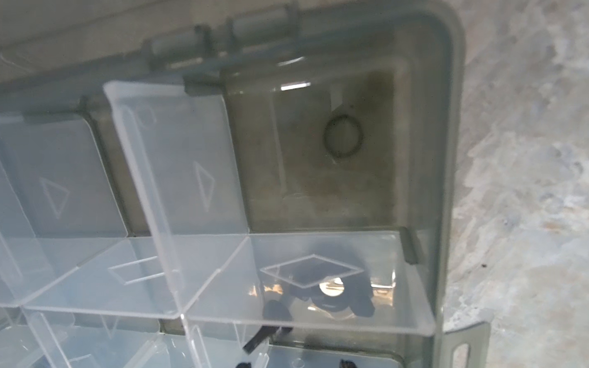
Question: I want to know how far pixel (526, 65) is from pixel (497, 106). Give it in inches.
Answer: 0.5 in

Question: Depth of pixel (497, 106) from the viewer in inches?
Answer: 4.2 in

Question: What is the Euclidean distance between pixel (512, 357) and pixel (68, 3) in inches?
Answer: 10.4 in

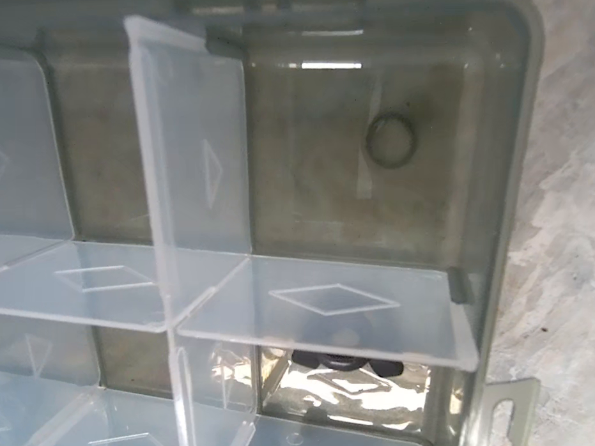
Question: I want to know how far pixel (37, 244) is from pixel (15, 348). Give it in inches.
Answer: 1.4 in

Question: Depth of pixel (45, 118) from the viewer in inches?
Answer: 6.6 in

Question: What is the Euclidean distance between pixel (290, 362) and pixel (45, 118) in inches?
Answer: 4.8 in

